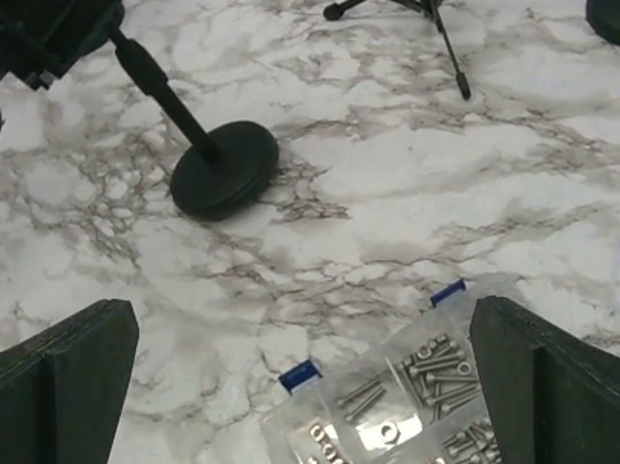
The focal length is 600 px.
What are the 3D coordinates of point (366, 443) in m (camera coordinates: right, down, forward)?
(0.039, 0.146, 0.413)

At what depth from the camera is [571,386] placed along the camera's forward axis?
0.09m

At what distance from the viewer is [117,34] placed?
45.1 centimetres

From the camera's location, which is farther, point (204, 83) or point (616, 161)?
point (204, 83)

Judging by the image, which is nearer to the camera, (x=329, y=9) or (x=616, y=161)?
(x=616, y=161)

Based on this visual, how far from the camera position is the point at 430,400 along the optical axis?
409 mm

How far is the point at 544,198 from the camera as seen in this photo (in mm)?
459

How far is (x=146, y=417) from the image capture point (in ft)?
1.59

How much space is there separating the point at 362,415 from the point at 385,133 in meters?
0.25

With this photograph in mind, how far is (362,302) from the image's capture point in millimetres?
469

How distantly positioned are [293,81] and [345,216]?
7.01 inches

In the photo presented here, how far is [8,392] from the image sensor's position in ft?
0.30

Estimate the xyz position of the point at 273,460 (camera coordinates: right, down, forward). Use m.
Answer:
(-0.026, 0.164, 0.432)

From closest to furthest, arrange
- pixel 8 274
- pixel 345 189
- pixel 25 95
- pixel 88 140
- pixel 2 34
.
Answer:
1. pixel 2 34
2. pixel 345 189
3. pixel 8 274
4. pixel 88 140
5. pixel 25 95

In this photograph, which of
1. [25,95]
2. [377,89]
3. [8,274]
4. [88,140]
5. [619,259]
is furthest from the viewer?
[25,95]

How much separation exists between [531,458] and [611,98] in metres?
0.45

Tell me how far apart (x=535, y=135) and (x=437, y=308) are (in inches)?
7.19

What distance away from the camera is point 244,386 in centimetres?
46.8

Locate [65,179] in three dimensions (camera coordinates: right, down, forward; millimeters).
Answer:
(-265, -56, 657)

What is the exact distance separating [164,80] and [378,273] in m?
0.23

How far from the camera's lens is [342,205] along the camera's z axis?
0.52 meters

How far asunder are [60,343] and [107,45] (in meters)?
0.72

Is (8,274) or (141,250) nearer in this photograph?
(141,250)
